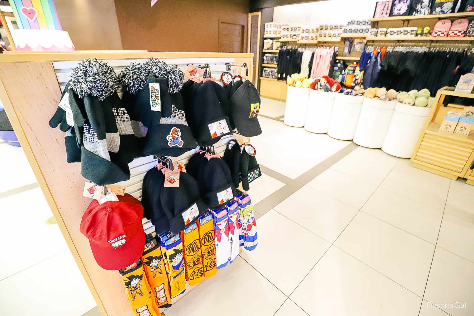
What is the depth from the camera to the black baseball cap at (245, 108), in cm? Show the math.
Edge pixels: (244, 79), (248, 137)
Actual size across the line of sight ≈ 29.2 cm
Size in pixels = √((248 - 244)² + (137 - 79)²) = 58 px
Focal length ≈ 220 px
Depth = focal length × actual size / size in pixels = 220 × 29.2 / 58 = 110.8 cm
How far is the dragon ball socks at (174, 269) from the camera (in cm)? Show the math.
Edge pixels: (168, 233), (178, 295)
Actual size across the line of sight ≈ 34.9 cm
Size in pixels = √((178 - 168)² + (295 - 233)²) = 63 px
Depth = focal length × actual size / size in pixels = 220 × 34.9 / 63 = 121.9 cm
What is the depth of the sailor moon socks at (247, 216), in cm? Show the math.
Edge pixels: (245, 192), (249, 250)
Actual size across the line of sight ≈ 40.3 cm
Size in pixels = √((249 - 245)² + (250 - 192)²) = 58 px
Depth = focal length × actual size / size in pixels = 220 × 40.3 / 58 = 152.9 cm
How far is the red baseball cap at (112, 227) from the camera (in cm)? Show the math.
Edge pixels: (118, 195), (118, 270)
Actual size across the line of sight ≈ 30.5 cm
Size in pixels = 270 - 195 = 75 px
Depth = focal length × actual size / size in pixels = 220 × 30.5 / 75 = 89.5 cm
